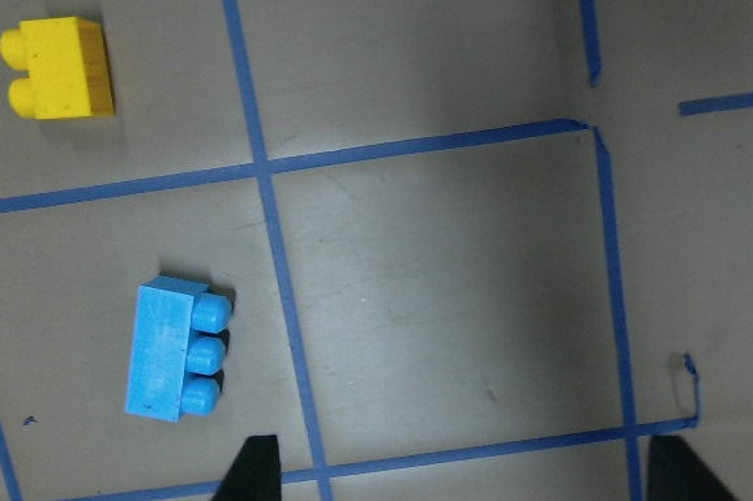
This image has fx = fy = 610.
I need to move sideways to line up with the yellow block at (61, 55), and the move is 24.3cm to the left.
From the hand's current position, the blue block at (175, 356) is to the left.
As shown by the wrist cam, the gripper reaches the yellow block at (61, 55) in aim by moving up.
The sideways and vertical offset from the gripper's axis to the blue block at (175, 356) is 18.5cm to the left and 6.1cm down.
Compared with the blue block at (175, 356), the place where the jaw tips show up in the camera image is lower.
